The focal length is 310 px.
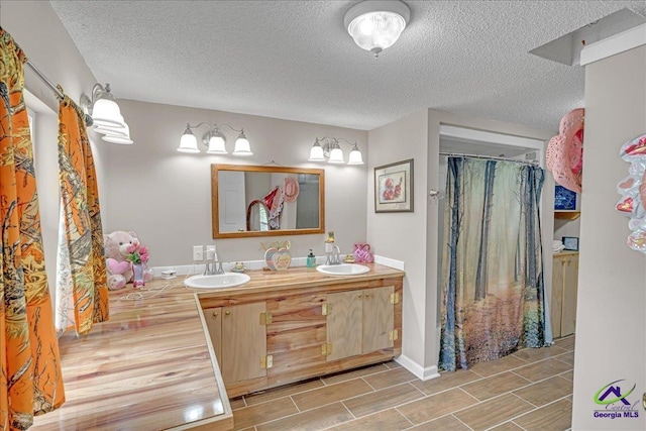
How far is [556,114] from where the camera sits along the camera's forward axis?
2670mm

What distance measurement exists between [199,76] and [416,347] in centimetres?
267

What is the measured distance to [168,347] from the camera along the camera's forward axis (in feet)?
4.22

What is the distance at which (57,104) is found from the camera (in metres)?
1.32

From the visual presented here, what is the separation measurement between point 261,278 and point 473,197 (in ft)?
6.60

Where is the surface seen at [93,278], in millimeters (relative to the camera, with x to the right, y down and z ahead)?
(-1040, 283, 1401)

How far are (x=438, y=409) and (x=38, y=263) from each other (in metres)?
2.41

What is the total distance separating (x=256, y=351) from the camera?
7.57 ft

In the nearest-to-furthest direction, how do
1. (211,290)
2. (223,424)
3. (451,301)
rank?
1. (223,424)
2. (211,290)
3. (451,301)

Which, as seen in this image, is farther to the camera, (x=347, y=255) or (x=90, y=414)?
(x=347, y=255)

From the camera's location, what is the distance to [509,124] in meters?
2.96

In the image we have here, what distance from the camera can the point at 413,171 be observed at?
2676mm

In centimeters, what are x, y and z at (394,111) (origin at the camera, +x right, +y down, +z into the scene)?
(60, -88, 262)

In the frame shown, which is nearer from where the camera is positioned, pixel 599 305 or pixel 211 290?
pixel 599 305

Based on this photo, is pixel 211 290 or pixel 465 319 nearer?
pixel 211 290

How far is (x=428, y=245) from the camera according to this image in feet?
8.41

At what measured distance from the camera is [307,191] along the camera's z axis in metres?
3.07

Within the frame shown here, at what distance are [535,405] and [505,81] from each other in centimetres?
228

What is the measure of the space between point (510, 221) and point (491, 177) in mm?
490

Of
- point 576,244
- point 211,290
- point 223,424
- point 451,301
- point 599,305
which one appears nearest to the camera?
point 223,424

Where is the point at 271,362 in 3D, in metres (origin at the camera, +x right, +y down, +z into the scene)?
(-0.40, 1.12, 2.36)

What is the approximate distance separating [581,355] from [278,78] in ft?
7.53

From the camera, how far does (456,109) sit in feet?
8.40
